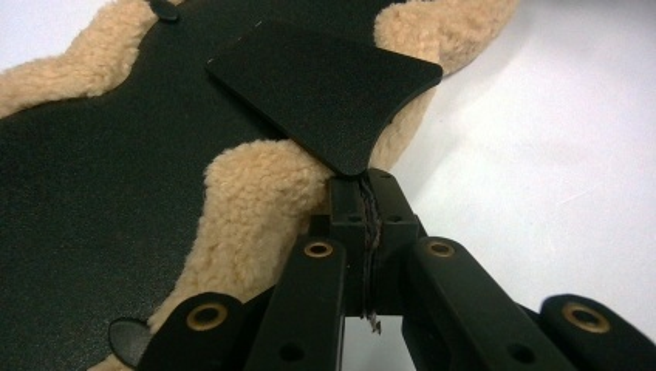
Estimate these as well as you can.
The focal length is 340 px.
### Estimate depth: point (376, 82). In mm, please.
108 mm

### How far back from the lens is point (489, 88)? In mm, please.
148 mm

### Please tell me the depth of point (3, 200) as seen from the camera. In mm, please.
98 mm

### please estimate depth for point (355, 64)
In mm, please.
113 mm

